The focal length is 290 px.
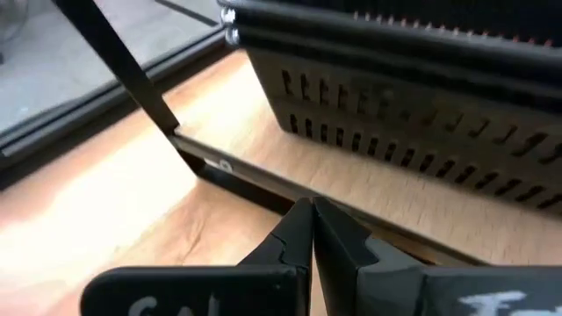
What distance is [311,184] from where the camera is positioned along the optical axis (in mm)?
126

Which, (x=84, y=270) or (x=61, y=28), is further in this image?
(x=61, y=28)

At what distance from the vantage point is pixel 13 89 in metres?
1.633

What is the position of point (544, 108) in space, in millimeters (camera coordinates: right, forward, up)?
(66, 72, 13)

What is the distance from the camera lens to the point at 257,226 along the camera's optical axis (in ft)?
0.511

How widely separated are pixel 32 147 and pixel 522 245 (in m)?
0.263

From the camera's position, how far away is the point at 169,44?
6.164 ft

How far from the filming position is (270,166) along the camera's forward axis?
13.3cm

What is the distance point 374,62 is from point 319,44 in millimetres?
17

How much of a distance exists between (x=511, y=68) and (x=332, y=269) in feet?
0.218

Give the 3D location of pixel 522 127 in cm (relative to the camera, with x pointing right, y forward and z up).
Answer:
(6.7, 7.9, 0.9)

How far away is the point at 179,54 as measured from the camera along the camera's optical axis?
23.6 centimetres

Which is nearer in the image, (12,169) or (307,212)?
(307,212)

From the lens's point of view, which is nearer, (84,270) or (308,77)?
(308,77)

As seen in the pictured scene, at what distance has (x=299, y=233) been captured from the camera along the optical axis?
7.4 centimetres

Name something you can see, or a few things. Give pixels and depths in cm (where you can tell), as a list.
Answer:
- black basket (413, 115): 9.4 cm
- black frame bar (246, 184)

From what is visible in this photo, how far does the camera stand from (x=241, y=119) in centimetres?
15.1

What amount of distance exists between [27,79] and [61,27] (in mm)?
654
